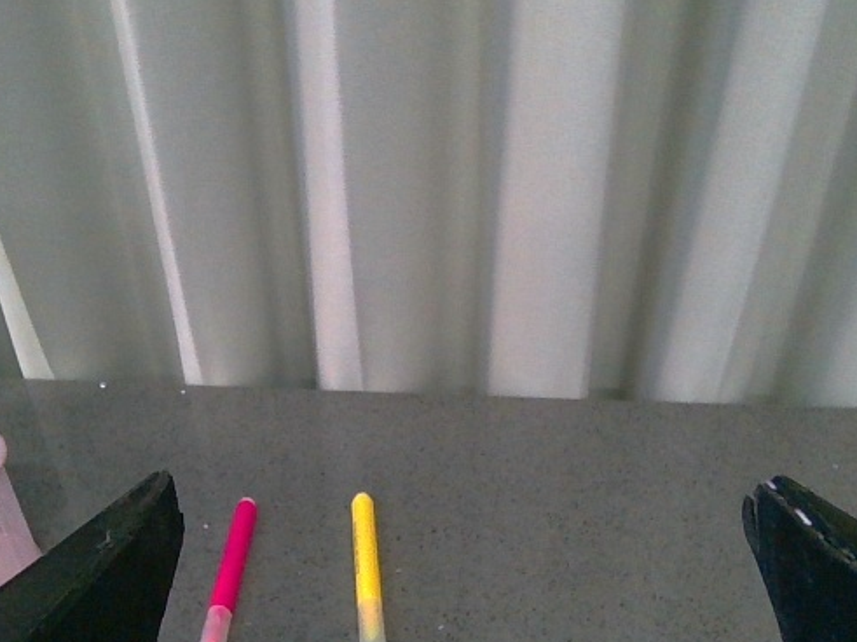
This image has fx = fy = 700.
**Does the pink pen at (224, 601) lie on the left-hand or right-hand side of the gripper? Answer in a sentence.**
In the photo, the pink pen at (224, 601) is found to the left of the gripper.

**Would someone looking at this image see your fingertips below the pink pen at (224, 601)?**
No.

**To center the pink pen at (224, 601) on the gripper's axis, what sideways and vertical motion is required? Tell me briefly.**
It's 11.6 cm to the left and 28.7 cm down.

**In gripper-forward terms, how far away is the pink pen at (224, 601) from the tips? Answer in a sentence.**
Along the tool axis, the pink pen at (224, 601) sits beyond the tool tip by 21.6 cm.

